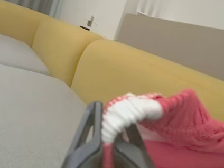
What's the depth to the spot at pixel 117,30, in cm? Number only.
193.9
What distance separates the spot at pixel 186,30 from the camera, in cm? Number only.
136.3
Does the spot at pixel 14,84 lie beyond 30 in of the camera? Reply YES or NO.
YES
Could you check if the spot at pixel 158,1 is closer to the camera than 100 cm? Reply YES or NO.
NO
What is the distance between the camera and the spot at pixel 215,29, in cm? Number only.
121.0
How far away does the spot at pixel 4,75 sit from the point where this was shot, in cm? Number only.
123.7
